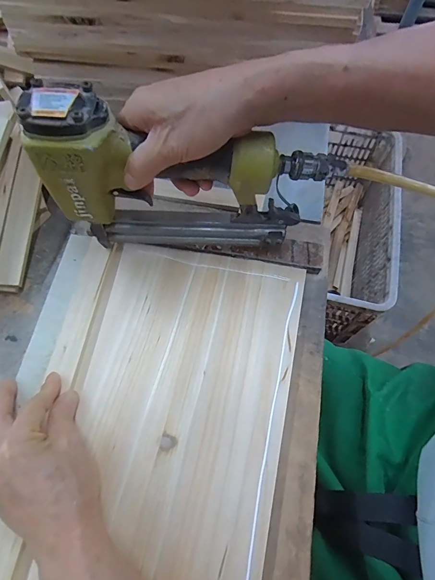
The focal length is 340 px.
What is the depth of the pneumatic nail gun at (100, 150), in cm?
31.4
